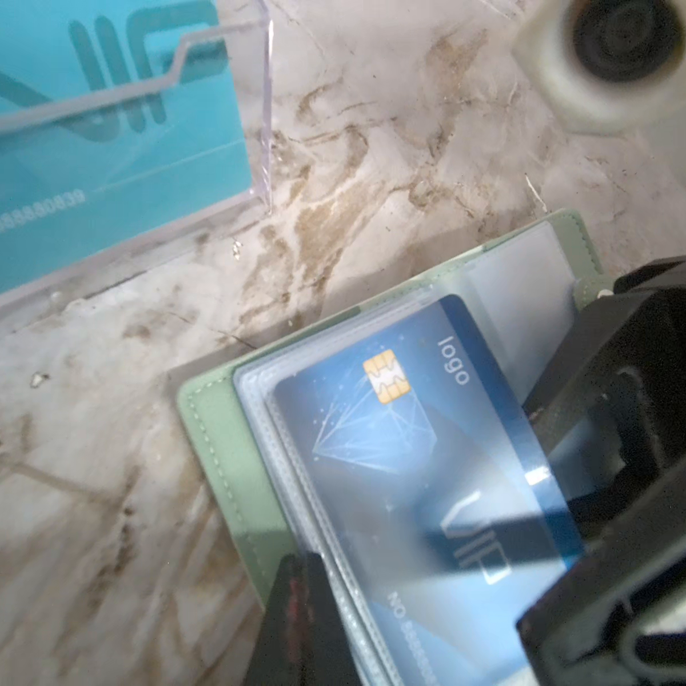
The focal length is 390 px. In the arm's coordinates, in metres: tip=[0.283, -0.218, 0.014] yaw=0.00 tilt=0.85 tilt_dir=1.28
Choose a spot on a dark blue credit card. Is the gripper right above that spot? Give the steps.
Dark blue credit card: at (400, 427)
Spot straight below the gripper: (288, 580)
Gap right in the image ≈ 0.021 m
Gap up in the image ≈ 0.034 m
Image right, in the arm's axes = (cos(yaw), sin(yaw)) = (cos(0.00), sin(0.00)) = (1.000, 0.000)
Image up, in the arm's axes = (-sin(yaw), cos(yaw)) = (0.000, 1.000)
Move = gap right * image right + gap up * image up = 0.021 * (1.000, 0.000) + 0.034 * (0.000, 1.000) = (0.021, 0.034) m
Target = tip + move = (0.283, -0.218) + (0.021, 0.034) = (0.304, -0.184) m
Length of the move = sqrt(0.021^2 + 0.034^2) = 0.040 m
Lined up (within 0.02 m)? 0.040 >= 0.02, so no
